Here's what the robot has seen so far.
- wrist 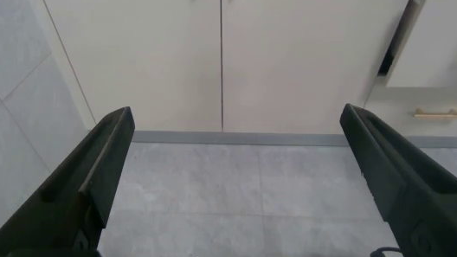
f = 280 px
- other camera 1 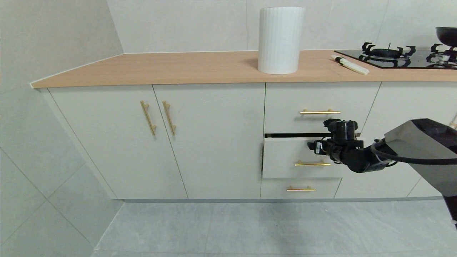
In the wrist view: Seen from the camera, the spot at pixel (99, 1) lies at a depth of 24 in.
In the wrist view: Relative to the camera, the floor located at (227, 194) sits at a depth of 33 in.
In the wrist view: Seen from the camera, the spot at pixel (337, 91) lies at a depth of 31 in.
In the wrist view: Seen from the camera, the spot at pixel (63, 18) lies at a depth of 25 in.
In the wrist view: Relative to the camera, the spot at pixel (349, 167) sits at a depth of 37 in.
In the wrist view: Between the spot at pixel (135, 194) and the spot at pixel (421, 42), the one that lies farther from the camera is the spot at pixel (135, 194).
